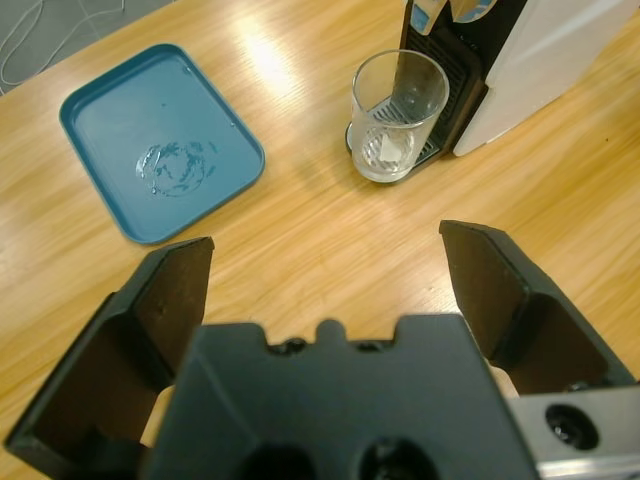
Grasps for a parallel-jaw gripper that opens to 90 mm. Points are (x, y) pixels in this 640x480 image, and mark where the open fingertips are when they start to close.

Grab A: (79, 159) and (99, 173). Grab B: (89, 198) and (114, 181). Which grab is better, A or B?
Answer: B

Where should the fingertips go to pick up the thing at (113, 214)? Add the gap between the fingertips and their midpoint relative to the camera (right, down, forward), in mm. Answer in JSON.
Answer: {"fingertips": [[210, 107], [231, 95]], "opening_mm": 29, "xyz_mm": [-125, -187, 352]}

